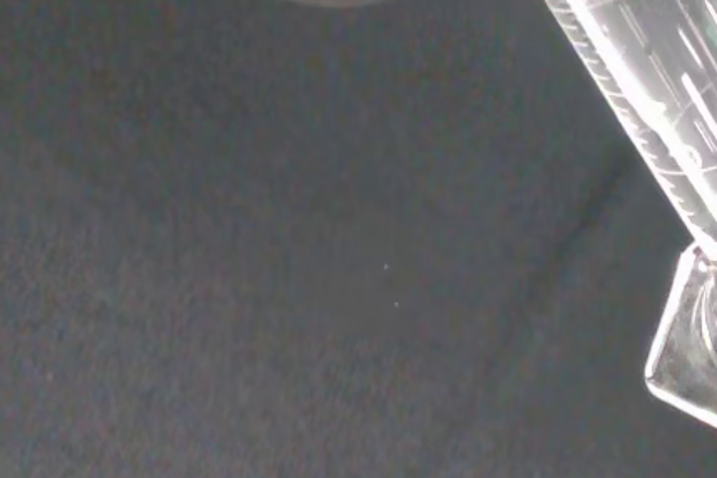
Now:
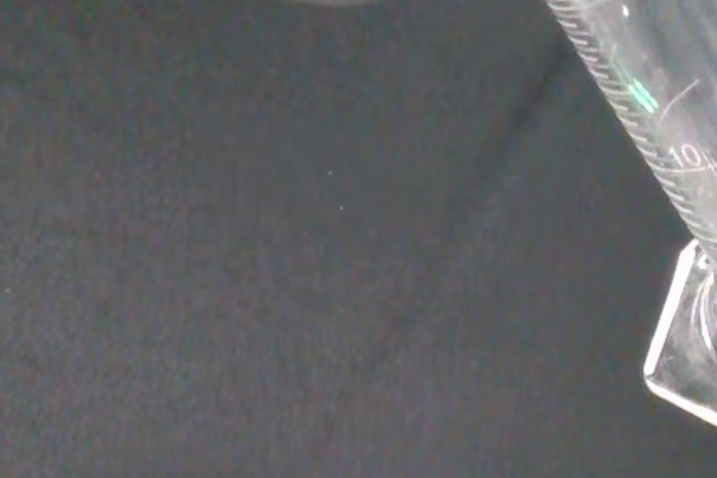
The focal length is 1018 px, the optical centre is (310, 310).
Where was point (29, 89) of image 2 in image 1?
[82, 172]
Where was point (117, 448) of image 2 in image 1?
out of view
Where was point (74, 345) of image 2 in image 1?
[114, 436]
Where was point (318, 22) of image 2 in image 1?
[376, 113]
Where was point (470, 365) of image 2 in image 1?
[532, 477]
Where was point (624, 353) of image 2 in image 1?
[700, 472]
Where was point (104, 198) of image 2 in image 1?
[152, 284]
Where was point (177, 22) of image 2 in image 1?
[234, 109]
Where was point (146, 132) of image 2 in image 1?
[197, 219]
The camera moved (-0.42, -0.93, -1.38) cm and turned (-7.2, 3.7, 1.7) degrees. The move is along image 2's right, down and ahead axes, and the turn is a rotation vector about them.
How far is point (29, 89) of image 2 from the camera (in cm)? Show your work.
Match in image 1: (82, 172)
Lens distortion: small
With the camera's turn undone = (82, 172) rotated by (7.2, -3.7, -1.7) degrees = (-1, 43)
Parallax in y = 43 − 89 = -46 px
Pixels from centre = 43 − 310 = -267 px
Depth = (focal length × move down − pixels from centre × move ahead) / parallax = (1018 × (-0.93) − (-267) × (-1.38)) / (-46) = (-946.74 − 368.46) / (-46) = -1315.2 / (-46) = 28.6 cm
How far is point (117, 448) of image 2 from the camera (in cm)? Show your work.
Match in image 1: out of view, so can't triangulate
Depth ≈ 33.8 cm
